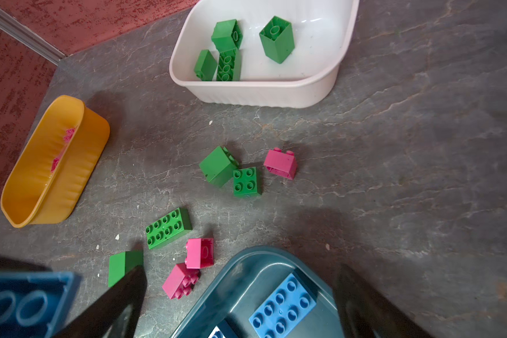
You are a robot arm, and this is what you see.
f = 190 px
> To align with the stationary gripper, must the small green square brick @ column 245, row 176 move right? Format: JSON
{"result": false}
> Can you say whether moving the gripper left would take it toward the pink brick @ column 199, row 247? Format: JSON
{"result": true}
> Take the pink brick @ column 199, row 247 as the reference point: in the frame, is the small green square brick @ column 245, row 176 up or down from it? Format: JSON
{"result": "up"}
